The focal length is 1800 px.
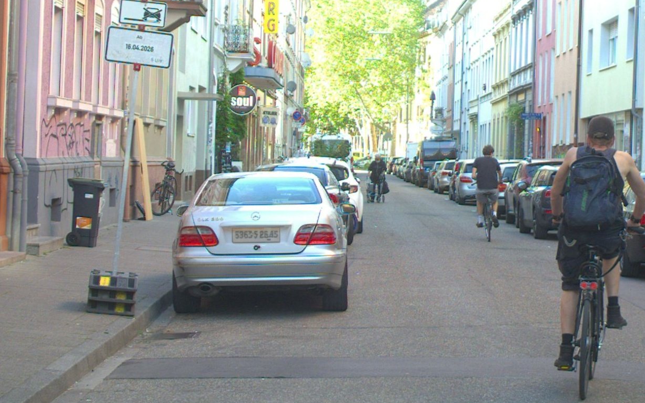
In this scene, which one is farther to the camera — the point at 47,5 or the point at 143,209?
the point at 143,209

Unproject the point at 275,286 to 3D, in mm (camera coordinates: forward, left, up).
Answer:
(16654, 428, -785)

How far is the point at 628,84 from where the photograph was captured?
51.7m

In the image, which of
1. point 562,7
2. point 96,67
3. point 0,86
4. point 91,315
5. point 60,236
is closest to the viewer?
point 91,315

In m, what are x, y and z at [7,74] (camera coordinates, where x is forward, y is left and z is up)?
(21.58, 3.76, 1.50)

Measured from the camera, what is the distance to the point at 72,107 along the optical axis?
25.1 metres

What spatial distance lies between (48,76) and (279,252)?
8.05 metres

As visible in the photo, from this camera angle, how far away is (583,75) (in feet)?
205

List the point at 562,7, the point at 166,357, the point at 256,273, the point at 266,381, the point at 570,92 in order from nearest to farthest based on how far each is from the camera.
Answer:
1. the point at 266,381
2. the point at 166,357
3. the point at 256,273
4. the point at 570,92
5. the point at 562,7

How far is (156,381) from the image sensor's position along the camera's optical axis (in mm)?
12380

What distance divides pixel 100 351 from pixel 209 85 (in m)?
36.1

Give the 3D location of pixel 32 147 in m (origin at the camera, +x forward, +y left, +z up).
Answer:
(22.17, 3.56, 0.66)

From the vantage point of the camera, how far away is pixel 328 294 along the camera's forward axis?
17721 mm

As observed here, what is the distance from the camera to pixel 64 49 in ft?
80.4

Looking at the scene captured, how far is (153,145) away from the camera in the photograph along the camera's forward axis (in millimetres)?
35453

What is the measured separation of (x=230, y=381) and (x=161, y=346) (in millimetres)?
2624

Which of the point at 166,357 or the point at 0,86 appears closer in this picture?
the point at 166,357

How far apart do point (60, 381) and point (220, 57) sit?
3972 centimetres

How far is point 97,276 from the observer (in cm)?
1962

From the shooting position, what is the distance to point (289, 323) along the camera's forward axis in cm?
1657

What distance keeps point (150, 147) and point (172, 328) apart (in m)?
19.0

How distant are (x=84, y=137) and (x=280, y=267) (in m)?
10.4
